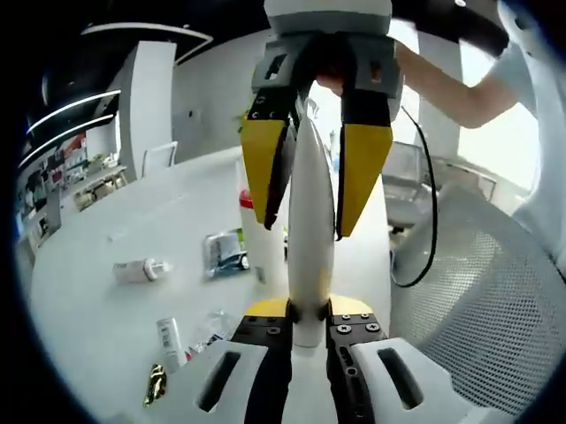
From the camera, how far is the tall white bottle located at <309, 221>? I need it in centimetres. 7.7 centimetres
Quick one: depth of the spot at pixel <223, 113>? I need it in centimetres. 220.5 centimetres
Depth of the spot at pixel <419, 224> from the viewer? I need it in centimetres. 26.6 centimetres
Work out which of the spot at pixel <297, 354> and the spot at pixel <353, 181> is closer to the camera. The spot at pixel <353, 181>
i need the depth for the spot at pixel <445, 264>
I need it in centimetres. 20.1 centimetres
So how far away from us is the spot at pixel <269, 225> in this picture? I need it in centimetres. 8.0 centimetres
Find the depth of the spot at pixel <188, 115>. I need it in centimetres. 228.8 centimetres
